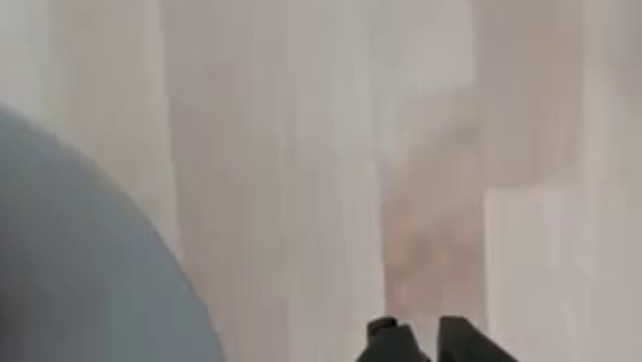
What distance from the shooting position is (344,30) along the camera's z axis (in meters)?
0.313

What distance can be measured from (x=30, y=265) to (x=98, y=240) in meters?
0.034

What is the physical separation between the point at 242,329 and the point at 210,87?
4.45 inches

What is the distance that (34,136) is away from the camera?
316mm

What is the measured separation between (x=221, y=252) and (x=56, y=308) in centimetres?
8.2

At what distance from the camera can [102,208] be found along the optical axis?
31.6 cm

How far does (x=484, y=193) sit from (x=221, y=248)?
0.125m

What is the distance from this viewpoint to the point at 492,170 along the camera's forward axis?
12.39 inches

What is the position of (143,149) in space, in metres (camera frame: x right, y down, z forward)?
(-0.082, -0.014, 0.317)

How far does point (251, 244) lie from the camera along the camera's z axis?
31.7 centimetres

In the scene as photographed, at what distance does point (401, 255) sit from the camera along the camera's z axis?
12.46 inches

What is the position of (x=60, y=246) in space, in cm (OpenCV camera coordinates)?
(-12.1, 3.1, 31.7)

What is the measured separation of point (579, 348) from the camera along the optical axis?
31.7cm

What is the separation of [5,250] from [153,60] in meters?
0.113

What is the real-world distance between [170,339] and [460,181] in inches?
6.11

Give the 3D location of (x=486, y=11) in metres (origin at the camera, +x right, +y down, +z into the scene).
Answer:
(0.075, -0.076, 0.312)

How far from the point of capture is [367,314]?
12.51 inches

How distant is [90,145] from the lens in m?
0.317
